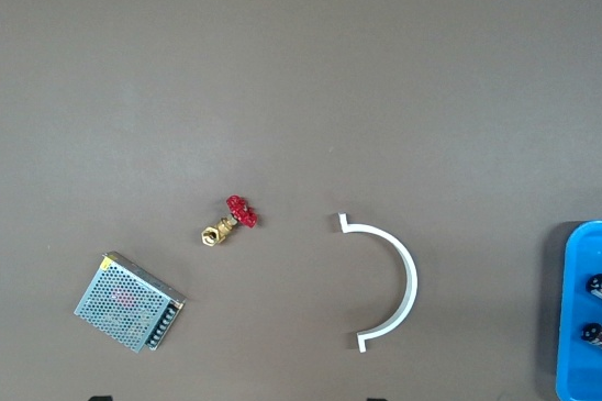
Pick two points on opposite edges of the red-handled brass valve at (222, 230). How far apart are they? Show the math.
True size ≈ 7.8 cm
Edge pixels: (207, 245), (248, 205)
Size in the image = √((248 - 207)² + (245 - 205)²) = 57 px
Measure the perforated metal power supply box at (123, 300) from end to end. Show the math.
True size ≈ 12.5 cm
Edge pixels: (92, 281), (167, 328)
Size in the image = √((167 - 92)² + (328 - 281)²) = 89 px
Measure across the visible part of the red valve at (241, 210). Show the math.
True size ≈ 5.0 cm
Edge pixels: (230, 196), (253, 226)
Size in the image = √((253 - 230)² + (226 - 196)²) = 38 px
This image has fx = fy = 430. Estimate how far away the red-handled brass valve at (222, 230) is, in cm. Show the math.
Depth = focal length · true size / size in the image = 430 · 7.8 / 57 = 58.8 cm
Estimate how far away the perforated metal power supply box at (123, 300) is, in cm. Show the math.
Depth = focal length · true size / size in the image = 430 · 12.5 / 89 = 60.4 cm
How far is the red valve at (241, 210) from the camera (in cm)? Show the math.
Depth = focal length · true size / size in the image = 430 · 5.0 / 38 = 56.6 cm
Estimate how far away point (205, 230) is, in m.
0.580
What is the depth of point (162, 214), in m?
0.615
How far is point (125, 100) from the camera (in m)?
0.592
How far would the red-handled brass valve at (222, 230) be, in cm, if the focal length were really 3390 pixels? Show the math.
Depth = focal length · true size / size in the image = 3390 · 7.8 / 57 = 463.9 cm
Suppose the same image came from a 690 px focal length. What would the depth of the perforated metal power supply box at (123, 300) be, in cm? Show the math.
Depth = focal length · true size / size in the image = 690 · 12.5 / 89 = 96.9 cm
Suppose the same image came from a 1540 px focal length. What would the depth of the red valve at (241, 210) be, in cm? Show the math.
Depth = focal length · true size / size in the image = 1540 · 5.0 / 38 = 202.6 cm
